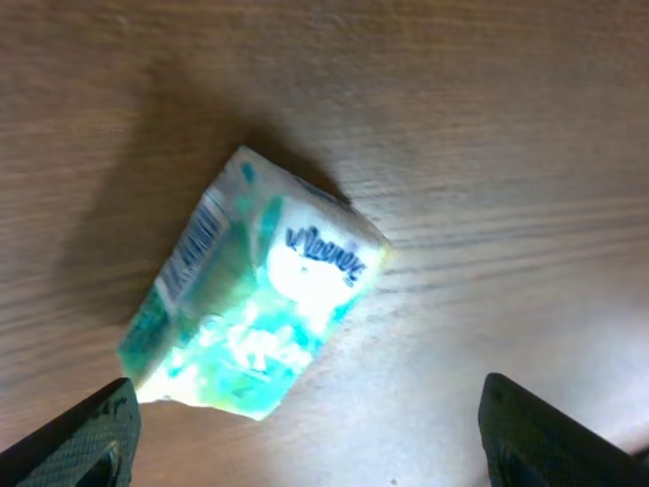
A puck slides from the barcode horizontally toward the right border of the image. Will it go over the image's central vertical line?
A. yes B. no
A. yes
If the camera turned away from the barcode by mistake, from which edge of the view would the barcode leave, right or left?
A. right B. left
B. left
